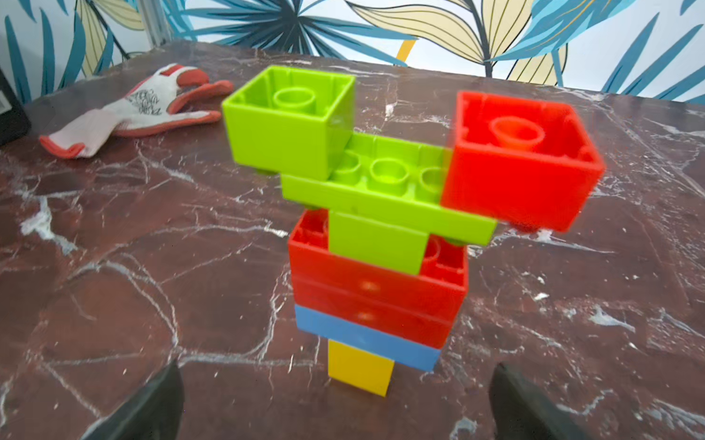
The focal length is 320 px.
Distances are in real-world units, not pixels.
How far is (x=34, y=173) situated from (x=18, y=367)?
0.21 meters

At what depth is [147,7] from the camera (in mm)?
593

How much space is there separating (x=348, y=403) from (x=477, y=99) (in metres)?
0.15

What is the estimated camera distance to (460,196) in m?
0.09

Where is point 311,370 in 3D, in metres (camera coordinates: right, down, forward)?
(-0.024, 0.079, 0.186)

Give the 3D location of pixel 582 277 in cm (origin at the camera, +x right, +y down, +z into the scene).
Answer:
(16.6, 3.8, 24.4)

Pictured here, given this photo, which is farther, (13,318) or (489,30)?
(489,30)

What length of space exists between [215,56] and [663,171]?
25.25 inches

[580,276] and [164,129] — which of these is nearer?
[580,276]

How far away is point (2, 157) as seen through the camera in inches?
12.10

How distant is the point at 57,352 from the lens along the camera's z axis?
0.18 metres

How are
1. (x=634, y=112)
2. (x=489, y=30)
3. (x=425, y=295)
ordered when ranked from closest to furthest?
(x=425, y=295) < (x=634, y=112) < (x=489, y=30)

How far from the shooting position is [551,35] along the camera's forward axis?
1.621 feet

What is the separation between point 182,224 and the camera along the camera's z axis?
25.7 cm

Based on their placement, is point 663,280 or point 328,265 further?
point 663,280

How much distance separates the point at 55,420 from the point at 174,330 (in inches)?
2.47

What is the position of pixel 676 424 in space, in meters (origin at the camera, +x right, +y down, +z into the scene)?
(0.166, 0.098, 0.181)

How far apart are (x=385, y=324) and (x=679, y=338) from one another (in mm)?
210

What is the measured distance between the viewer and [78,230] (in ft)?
0.81

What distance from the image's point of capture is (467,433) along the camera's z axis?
0.561ft

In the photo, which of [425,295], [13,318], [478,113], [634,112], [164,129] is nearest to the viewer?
[478,113]

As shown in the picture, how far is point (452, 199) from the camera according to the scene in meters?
0.09

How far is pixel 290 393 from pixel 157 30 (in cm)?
74.1
